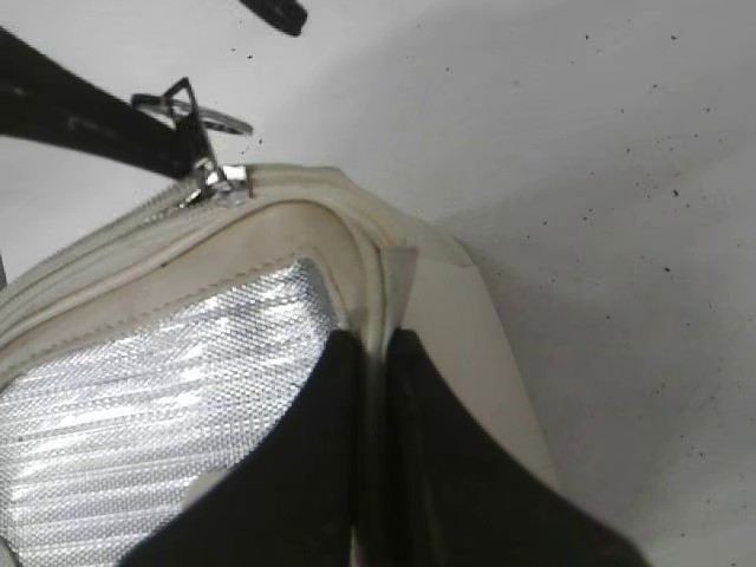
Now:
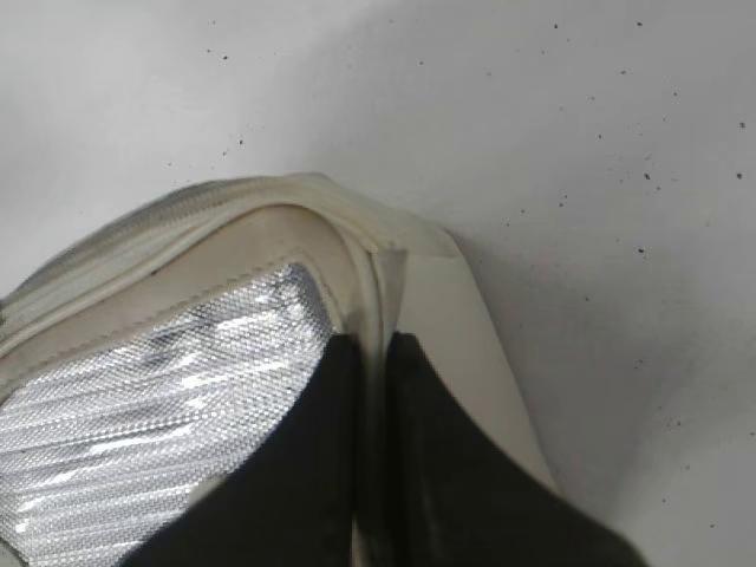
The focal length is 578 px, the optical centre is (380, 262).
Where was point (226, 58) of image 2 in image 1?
[250, 58]
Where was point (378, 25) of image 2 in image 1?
[406, 31]
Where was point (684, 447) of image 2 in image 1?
[705, 477]
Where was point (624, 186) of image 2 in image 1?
[651, 202]
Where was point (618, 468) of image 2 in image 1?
[634, 496]
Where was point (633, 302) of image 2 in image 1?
[657, 323]
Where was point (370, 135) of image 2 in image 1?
[392, 140]
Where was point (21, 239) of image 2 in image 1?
[39, 230]
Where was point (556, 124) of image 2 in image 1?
[583, 136]
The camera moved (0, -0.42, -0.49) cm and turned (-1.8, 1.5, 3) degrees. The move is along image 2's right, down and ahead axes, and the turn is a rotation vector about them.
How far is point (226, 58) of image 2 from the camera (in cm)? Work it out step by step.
Same point in image 1: (250, 58)
Lens distortion: small
Without the rotation = (250, 58) rotated by (1.8, -1.5, -3) degrees = (221, 44)
Disparity in y = 44 − 58 = -14 px
Pixels from centre = 44 − 262 = -218 px
Depth = (focal length × move down − pixels from centre × move ahead) / disparity = (578 × (-0.42) − (-218) × (-0.49)) / (-14) = (-242.76 − 106.82) / (-14) = -349.58 / (-14) = 25.0 cm
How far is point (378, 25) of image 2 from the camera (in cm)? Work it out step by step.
Same point in image 1: (406, 31)
Lens distortion: small
Without the rotation = (406, 31) rotated by (1.8, -1.5, -3) degrees = (378, 9)
Disparity in y = 9 − 25 = -16 px
Pixels from centre = 9 − 262 = -253 px
Depth = (focal length × move down − pixels from centre × move ahead) / disparity = (578 × (-0.42) − (-253) × (-0.49)) / (-16) = (-242.76 − 123.97) / (-16) = -366.73 / (-16) = 22.9 cm
